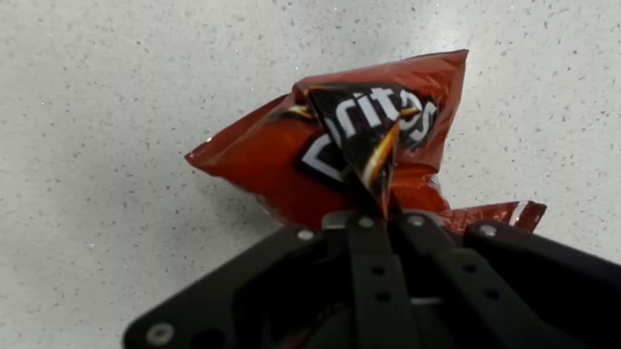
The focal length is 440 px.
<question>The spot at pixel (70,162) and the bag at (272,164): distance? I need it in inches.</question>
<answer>6.9 inches</answer>
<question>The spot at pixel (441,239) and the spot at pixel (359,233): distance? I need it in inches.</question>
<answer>0.8 inches</answer>
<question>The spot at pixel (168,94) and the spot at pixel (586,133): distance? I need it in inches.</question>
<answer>10.1 inches</answer>
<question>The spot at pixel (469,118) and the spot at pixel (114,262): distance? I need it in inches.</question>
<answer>9.7 inches</answer>
